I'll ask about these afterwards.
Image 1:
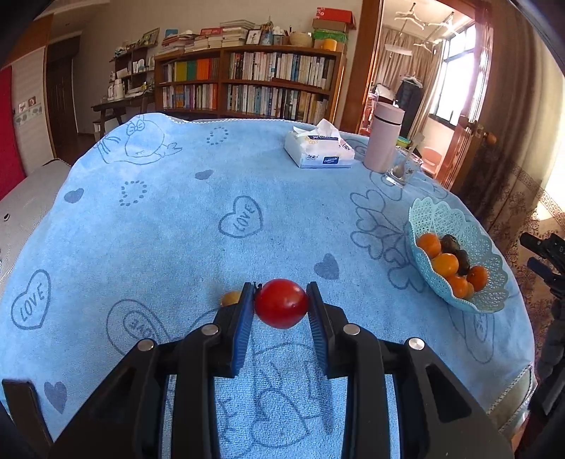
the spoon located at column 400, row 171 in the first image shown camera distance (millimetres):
417
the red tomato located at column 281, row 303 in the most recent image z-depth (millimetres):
107
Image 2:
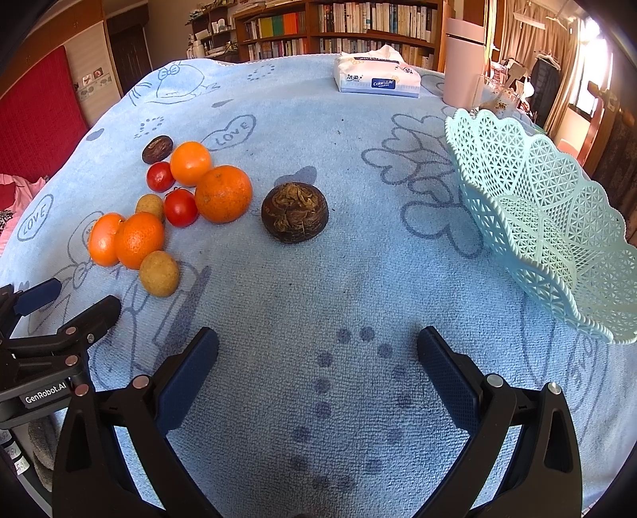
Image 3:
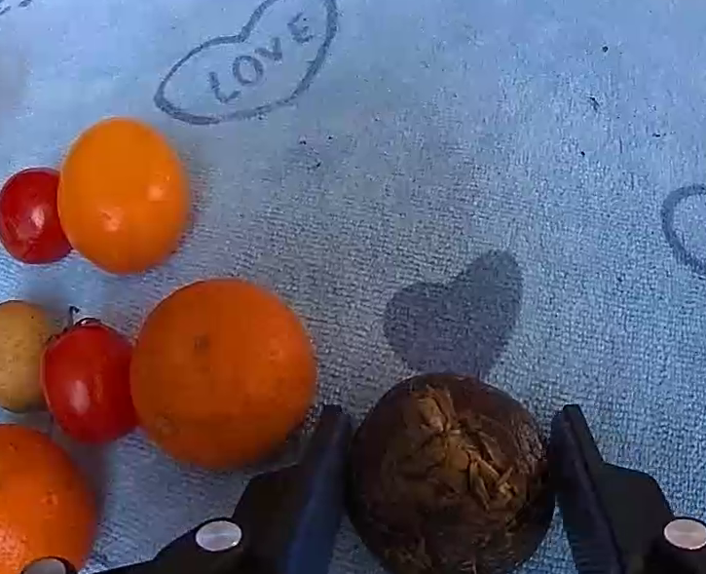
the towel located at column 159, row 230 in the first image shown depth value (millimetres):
248
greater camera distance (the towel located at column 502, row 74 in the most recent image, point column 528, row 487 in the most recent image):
towel located at column 502, row 74 in the most recent image
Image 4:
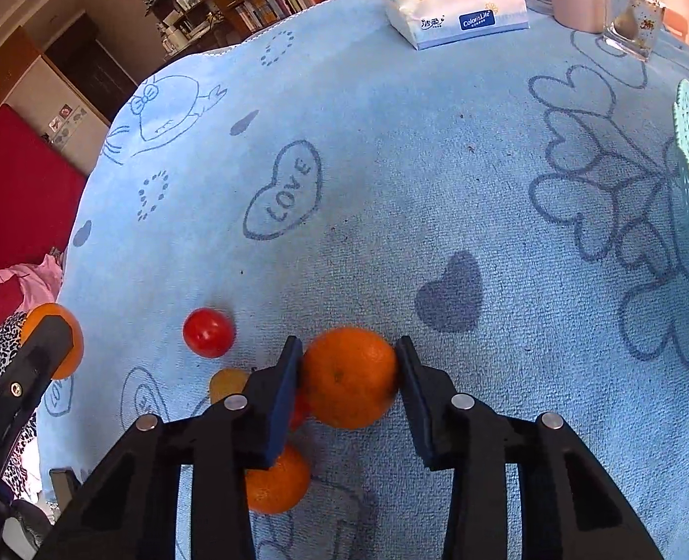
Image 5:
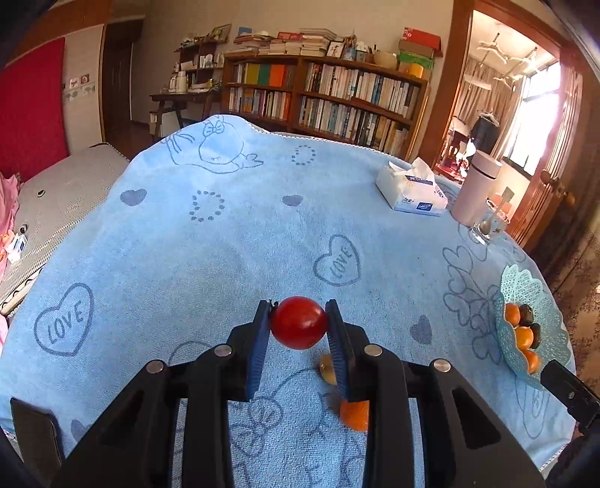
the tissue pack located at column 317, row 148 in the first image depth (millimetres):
391
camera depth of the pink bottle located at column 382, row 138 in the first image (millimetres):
401
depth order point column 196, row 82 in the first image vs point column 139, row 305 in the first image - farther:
point column 196, row 82 in the first image
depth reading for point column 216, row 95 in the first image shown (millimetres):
1383
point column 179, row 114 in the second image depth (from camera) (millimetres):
295
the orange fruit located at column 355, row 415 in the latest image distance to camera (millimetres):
128
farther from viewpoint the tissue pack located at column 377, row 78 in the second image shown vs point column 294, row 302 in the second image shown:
tissue pack located at column 377, row 78 in the second image shown
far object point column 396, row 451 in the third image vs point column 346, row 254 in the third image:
point column 346, row 254 in the third image
